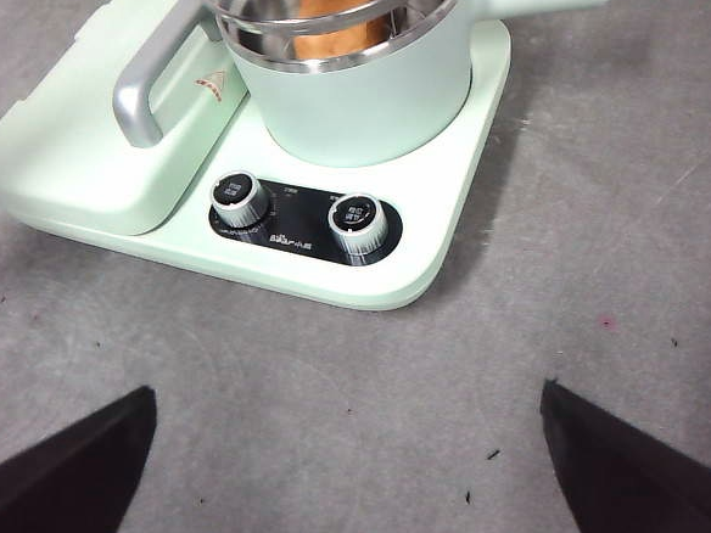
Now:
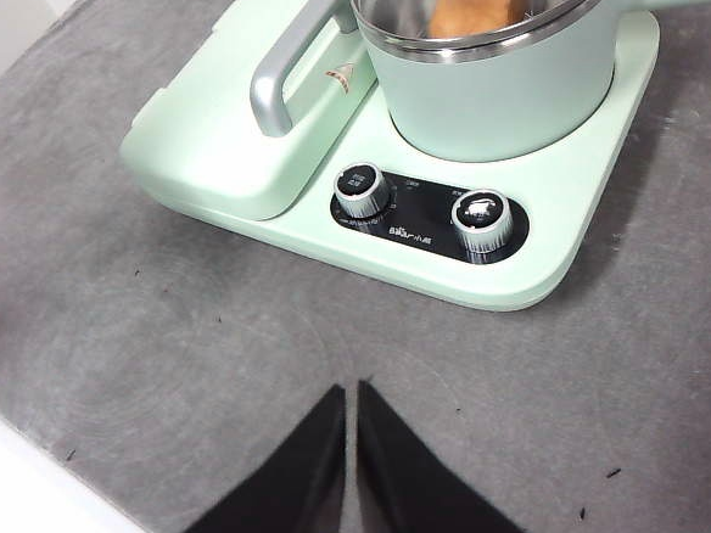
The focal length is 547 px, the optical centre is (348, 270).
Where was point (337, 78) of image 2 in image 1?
[208, 87]
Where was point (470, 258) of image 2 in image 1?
[350, 261]
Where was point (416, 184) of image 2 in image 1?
[295, 190]
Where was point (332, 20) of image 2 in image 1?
[199, 27]
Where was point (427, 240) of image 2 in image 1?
[308, 246]
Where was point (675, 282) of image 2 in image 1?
[536, 271]
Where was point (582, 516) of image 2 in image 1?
[468, 499]
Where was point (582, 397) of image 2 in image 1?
[462, 385]
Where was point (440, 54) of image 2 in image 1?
[306, 64]
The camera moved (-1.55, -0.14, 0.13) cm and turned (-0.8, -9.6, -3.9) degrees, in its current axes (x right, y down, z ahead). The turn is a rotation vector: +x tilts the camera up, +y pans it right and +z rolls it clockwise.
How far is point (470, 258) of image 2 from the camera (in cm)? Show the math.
In image 1: (350, 261)
Lens distortion: small
Without the rotation = (350, 261) rotated by (0.8, 9.6, 3.9) degrees = (443, 256)
Disparity in x = 443 - 470 = -27 px
Pixels from centre = 443 - 348 = 95 px
Depth = (focal length * move right - pixels from centre * move ahead) / disparity = (547 * (-1.55) - 95 * 0.13) / (-27) = (-847.85 - 12.35) / (-27) = -860.2 / (-27) = 31.9 cm
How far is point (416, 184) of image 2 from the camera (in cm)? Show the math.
In image 1: (295, 190)
Lens distortion: small
Without the rotation = (295, 190) rotated by (0.8, 9.6, 3.9) degrees = (393, 182)
Disparity in x = 393 - 416 = -23 px
Pixels from centre = 393 - 348 = 45 px
Depth = (focal length * move right - pixels from centre * move ahead) / disparity = (547 * (-1.55) - 45 * 0.13) / (-23) = (-847.85 - 5.85) / (-23) = -853.7 / (-23) = 37.1 cm
